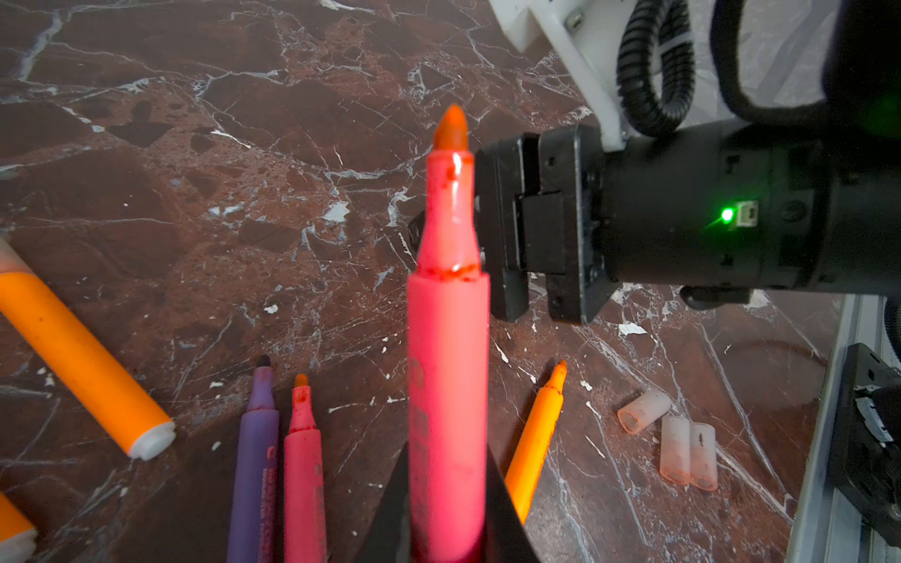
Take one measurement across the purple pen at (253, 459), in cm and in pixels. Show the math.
True size ~ 1.6 cm
Endpoints: (237, 458), (277, 462)
Size in pixels = sqrt((277 - 237)**2 + (462 - 458)**2) = 40 px
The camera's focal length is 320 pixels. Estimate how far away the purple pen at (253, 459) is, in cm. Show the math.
Distance from the camera = focal length * true size / size in pixels = 320 * 1.6 / 40 = 12.8 cm
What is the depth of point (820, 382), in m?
0.299
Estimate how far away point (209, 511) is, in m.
0.129
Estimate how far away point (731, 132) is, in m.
0.102
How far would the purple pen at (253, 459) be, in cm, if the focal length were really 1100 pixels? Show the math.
Distance from the camera = focal length * true size / size in pixels = 1100 * 1.6 / 40 = 44.0 cm
